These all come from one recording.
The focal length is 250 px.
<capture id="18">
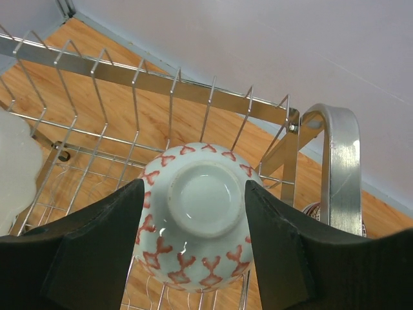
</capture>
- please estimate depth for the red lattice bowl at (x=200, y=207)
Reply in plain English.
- 6.0 in or so.
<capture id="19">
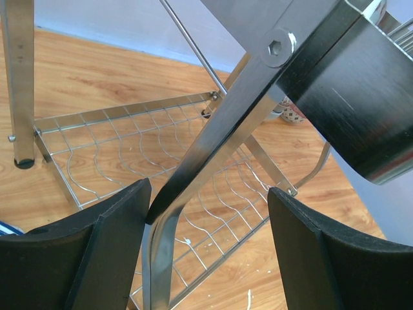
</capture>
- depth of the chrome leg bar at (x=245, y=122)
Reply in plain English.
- Depth: 3.3 in.
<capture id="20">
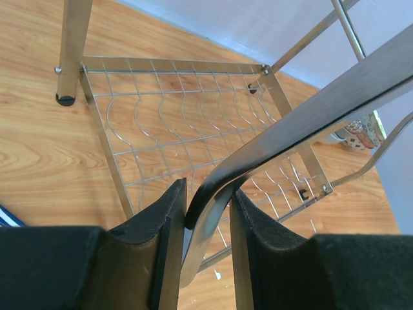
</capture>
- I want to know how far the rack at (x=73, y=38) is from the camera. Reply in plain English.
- 10.1 in.
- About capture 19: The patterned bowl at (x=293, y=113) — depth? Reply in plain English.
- 30.1 in or so.
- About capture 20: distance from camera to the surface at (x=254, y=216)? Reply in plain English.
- 3.7 in.
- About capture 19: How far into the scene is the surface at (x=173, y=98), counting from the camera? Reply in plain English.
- About 22.7 in.
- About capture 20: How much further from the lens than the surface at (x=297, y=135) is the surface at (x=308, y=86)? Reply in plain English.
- I'd say 26.1 in.
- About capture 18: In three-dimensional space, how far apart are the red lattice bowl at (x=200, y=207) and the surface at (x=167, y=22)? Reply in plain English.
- The distance is about 20.9 in.
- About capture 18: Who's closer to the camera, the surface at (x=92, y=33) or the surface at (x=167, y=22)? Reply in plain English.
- The closer one is the surface at (x=167, y=22).
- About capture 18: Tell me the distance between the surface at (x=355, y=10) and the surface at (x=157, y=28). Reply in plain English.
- Looks like 16.5 in.
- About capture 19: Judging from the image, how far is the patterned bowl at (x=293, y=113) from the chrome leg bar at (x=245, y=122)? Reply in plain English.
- Around 28.8 in.
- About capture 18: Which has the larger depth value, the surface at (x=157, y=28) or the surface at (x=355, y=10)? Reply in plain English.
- Looks like the surface at (x=157, y=28).
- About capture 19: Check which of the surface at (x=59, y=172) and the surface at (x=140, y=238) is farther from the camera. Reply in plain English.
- I'd go with the surface at (x=59, y=172).
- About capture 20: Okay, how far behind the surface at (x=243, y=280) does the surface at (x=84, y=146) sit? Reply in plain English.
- 10.1 in more distance.
